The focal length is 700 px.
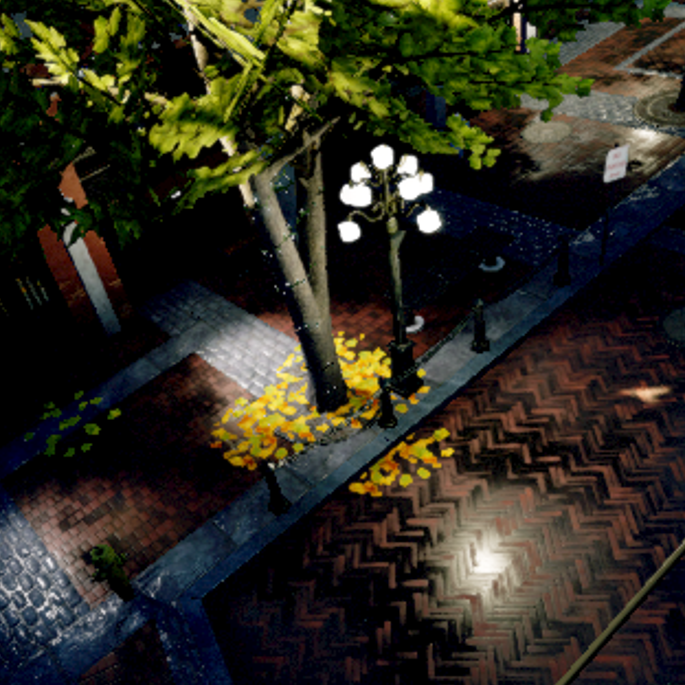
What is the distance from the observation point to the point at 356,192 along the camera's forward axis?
8.09 m

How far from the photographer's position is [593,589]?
309 inches

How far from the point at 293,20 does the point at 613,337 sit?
24.5 feet

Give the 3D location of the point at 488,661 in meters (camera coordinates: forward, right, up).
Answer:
(7.33, 1.49, -3.35)

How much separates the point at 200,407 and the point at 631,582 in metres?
6.25

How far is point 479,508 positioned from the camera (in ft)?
29.0

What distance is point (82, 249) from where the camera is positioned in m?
11.5

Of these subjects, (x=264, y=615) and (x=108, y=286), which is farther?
(x=108, y=286)

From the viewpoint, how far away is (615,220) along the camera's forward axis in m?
13.0

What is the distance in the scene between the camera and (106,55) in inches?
318

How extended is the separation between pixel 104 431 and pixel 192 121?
6.24m

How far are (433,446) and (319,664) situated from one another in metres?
3.39

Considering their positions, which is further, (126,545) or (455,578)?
(126,545)

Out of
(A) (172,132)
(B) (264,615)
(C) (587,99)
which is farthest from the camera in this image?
(C) (587,99)

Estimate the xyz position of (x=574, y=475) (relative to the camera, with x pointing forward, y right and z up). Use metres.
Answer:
(9.08, 2.83, -1.69)

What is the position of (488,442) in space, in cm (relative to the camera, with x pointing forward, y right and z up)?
(965, 190, -137)

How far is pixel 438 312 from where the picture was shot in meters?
11.7

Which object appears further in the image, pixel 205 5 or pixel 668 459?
pixel 668 459

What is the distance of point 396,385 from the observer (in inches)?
405

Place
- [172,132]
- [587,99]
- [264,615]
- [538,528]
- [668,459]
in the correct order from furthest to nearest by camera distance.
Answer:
[587,99]
[668,459]
[538,528]
[264,615]
[172,132]

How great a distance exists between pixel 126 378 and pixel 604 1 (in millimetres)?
8403

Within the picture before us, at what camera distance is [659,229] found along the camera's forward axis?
12841 millimetres

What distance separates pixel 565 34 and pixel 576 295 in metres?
5.55
